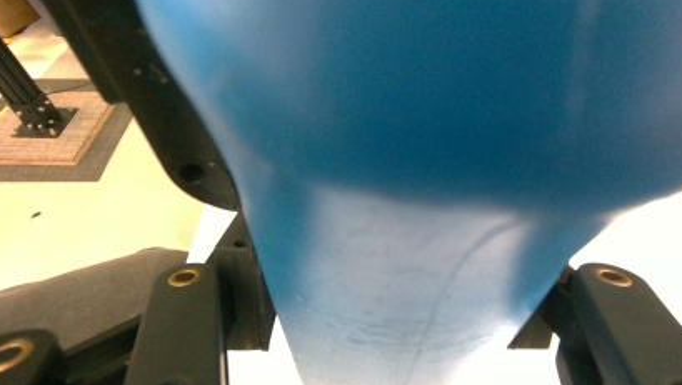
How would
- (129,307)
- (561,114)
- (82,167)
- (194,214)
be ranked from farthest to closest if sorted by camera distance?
(82,167) → (194,214) → (129,307) → (561,114)

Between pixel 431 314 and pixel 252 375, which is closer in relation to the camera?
pixel 431 314

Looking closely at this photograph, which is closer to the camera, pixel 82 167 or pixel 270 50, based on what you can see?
pixel 270 50

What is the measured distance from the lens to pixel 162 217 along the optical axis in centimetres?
117.0

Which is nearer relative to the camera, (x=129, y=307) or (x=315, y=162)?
(x=315, y=162)

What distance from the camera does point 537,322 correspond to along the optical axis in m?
0.078

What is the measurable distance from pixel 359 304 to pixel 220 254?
3.7 cm

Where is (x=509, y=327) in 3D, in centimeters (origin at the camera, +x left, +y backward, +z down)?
(-3.3, -7.1, 2.6)

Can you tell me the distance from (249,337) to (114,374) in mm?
27

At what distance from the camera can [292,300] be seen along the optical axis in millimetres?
69

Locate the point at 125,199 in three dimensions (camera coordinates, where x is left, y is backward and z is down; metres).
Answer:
(0.725, -1.212, 0.022)

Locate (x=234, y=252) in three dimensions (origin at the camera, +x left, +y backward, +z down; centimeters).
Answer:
(2.4, -8.1, 1.3)

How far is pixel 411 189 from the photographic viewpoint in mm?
40

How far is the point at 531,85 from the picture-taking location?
0.032m

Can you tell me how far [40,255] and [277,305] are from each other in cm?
133.0

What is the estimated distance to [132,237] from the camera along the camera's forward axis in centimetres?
111.3

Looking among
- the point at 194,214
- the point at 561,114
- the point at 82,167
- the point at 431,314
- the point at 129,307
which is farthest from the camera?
the point at 82,167

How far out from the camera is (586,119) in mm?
34

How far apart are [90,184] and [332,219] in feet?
4.872

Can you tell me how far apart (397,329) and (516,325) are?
25 millimetres

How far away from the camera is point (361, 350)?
0.073 metres

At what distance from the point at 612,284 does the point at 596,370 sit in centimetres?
1.7

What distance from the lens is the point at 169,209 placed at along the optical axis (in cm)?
119.1
